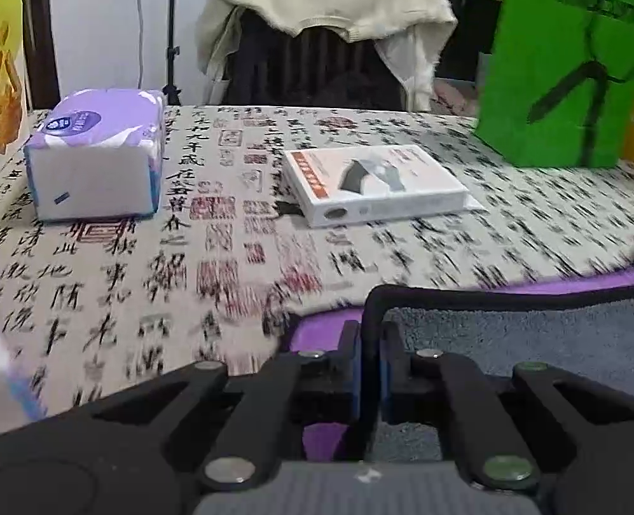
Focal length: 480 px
Q: Find the distance between the white box at (x=374, y=185) and the camera.
A: The depth is 35.7 cm.
Q: Where in the image can you see the green paper bag?
A: (x=565, y=58)
Q: Point to the calligraphy-print cloth.
A: (x=151, y=287)
Q: please estimate depth for the spot at pixel (x=573, y=18)
A: Its depth is about 39.1 cm.
